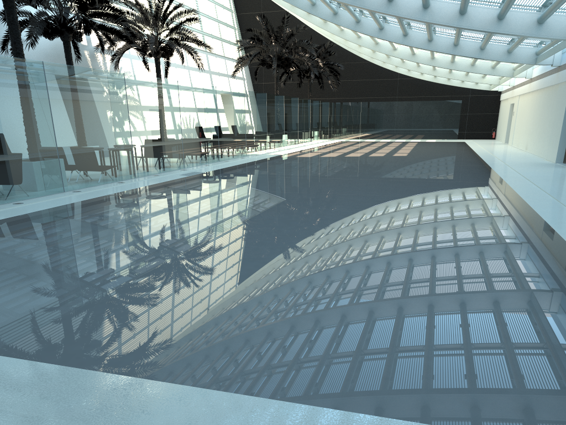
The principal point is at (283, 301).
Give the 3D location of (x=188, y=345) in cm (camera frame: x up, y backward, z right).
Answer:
(-31, -353, -69)

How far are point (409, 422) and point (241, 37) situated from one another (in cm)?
4145

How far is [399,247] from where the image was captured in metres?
6.17

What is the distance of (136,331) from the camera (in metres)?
3.76

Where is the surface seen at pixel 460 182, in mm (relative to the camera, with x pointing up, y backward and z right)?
(3061, -12311, 4526)

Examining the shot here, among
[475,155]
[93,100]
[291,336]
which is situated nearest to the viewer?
[291,336]

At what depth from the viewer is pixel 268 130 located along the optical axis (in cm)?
2330

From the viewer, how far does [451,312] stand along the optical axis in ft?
13.4

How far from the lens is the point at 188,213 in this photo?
8.52 metres

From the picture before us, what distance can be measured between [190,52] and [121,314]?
856 inches

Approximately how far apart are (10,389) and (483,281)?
13.7ft

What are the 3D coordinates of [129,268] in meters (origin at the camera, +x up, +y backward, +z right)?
(0.37, -5.36, -1.71)

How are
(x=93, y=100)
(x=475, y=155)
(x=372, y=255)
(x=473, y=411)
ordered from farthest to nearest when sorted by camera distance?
(x=475, y=155) > (x=93, y=100) > (x=372, y=255) > (x=473, y=411)

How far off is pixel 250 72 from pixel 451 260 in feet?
124

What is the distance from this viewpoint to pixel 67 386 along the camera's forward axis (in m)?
2.97

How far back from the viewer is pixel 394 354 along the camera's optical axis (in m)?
3.35

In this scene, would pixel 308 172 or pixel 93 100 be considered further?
pixel 308 172

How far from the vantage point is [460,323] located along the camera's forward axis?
3.86 metres

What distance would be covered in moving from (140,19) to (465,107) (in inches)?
949

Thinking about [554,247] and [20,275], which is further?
[554,247]

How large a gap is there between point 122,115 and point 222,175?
3.13m

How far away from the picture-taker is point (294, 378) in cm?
306
